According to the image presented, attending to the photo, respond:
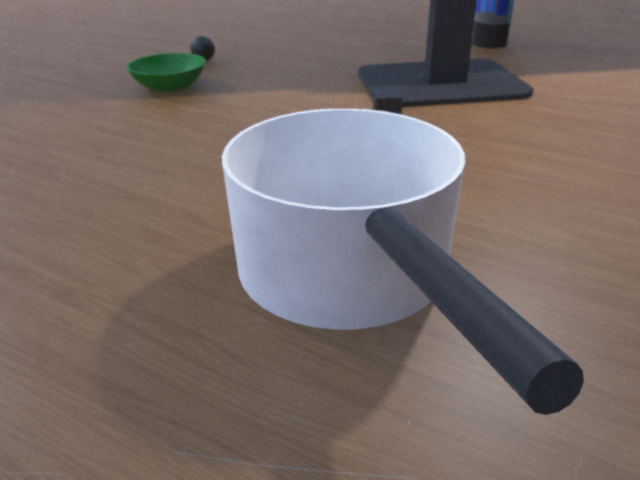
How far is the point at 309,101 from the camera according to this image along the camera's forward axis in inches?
30.57

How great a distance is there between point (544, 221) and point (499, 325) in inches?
12.72

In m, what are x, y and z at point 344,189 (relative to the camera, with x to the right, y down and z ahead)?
(0.022, -0.045, 0.514)

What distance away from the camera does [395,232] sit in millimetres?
307

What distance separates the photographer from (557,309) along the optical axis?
405 mm

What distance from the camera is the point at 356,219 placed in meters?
0.340

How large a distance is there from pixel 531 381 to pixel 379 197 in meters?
0.331

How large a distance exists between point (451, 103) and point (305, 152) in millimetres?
343

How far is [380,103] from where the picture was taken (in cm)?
69.2

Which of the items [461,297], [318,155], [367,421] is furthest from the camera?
[318,155]

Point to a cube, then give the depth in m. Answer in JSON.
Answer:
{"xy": [388, 101], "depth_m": 0.691}

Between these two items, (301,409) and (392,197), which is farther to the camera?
(392,197)

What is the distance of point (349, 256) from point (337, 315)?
0.161 ft

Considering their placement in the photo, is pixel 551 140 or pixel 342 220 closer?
pixel 342 220

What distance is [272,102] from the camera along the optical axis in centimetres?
77.5

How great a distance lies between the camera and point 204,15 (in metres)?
1.253

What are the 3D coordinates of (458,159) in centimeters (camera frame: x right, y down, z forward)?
(9.8, -5.7, 40.5)

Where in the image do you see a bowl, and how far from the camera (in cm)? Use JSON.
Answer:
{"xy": [164, 67], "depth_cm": 86.5}

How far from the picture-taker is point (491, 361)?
21.3 centimetres
